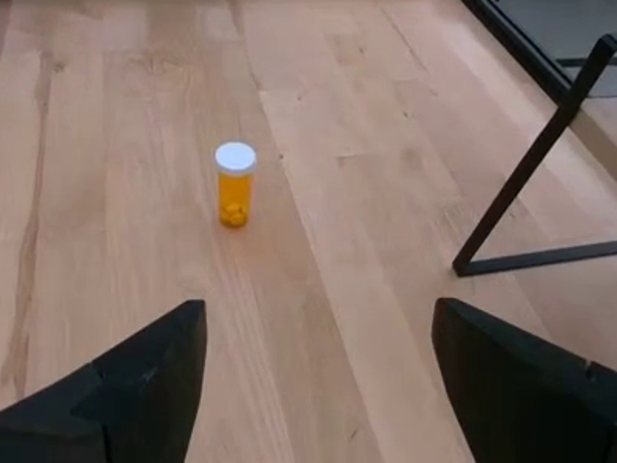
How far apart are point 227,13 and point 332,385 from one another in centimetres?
43.8

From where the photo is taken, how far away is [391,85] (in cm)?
50.6

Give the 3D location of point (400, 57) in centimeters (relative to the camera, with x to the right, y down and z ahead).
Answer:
(9.7, -18.6, 54.4)

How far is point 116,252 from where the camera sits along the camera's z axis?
331 mm

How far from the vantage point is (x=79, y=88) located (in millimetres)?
437

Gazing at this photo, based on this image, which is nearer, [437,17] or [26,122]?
[26,122]

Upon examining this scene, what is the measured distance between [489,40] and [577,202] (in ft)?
0.84

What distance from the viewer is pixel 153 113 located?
1.409ft

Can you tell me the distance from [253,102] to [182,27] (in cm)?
14.6

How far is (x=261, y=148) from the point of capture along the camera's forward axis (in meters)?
0.42

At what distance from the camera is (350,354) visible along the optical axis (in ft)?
1.02

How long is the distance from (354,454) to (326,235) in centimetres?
15.3

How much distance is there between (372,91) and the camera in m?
0.50

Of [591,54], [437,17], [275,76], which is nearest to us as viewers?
[591,54]

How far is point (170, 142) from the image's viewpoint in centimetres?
40.8

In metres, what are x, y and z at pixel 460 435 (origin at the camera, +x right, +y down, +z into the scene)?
(0.086, 0.116, 0.290)

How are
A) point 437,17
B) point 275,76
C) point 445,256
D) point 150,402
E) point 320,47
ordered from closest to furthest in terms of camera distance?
point 150,402 < point 445,256 < point 275,76 < point 320,47 < point 437,17

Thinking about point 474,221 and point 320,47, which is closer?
point 474,221

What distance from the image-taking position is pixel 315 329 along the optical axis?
0.32 metres

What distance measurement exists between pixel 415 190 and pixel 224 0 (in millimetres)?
338

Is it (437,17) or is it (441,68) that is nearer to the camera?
(441,68)

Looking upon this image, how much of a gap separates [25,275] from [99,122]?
0.16 meters

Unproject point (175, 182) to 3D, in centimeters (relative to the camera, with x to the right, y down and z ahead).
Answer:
(-10.4, -3.7, 38.0)
